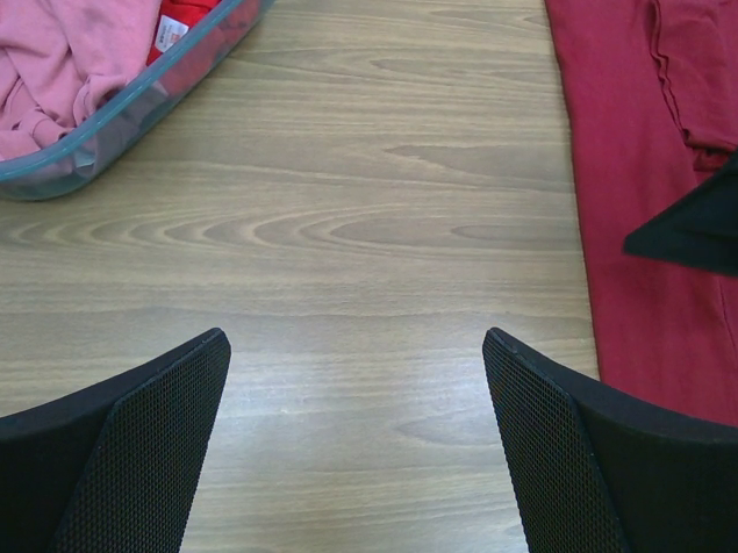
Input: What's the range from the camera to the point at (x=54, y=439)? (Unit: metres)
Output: about 0.069m
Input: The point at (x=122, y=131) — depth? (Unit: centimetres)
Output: about 30.2cm
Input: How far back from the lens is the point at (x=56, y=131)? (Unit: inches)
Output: about 11.2in
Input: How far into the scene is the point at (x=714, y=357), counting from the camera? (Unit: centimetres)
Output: about 34.9cm
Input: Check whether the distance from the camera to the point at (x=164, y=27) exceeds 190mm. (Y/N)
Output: Y
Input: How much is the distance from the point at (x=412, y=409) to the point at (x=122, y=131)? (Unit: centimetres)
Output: about 26.9cm
